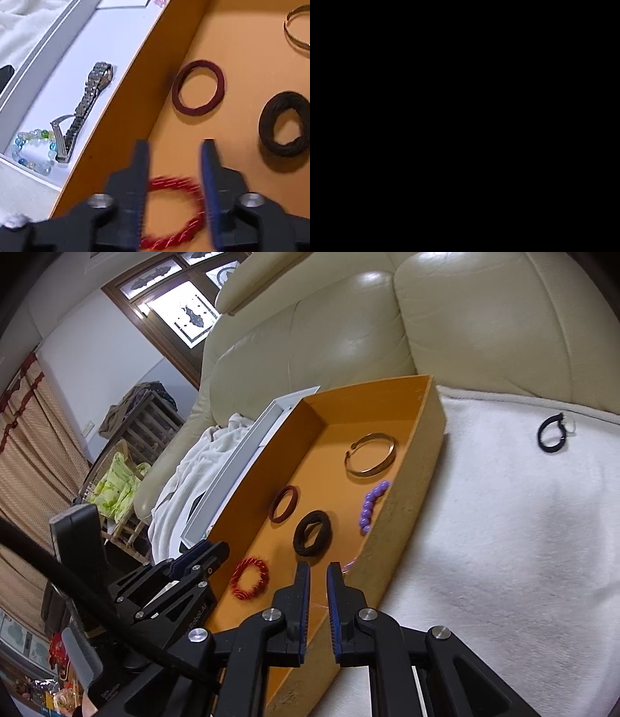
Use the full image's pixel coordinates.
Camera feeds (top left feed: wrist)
Which one is deeper in the image, point column 99, row 179 or the metal watch near column 86, row 110?
The metal watch near column 86, row 110.
Can you tell me which is farther away, point column 293, row 12 or point column 48, row 58?
Point column 48, row 58.
the depth at point column 270, row 97 (cm)?
20.2 centimetres.
Is it the case that point column 22, row 229 is closer to the camera than point column 91, row 91? Reply YES or NO.
YES.
What's the distance to point column 232, row 125 from the camera position (cm)?
20.2 centimetres.
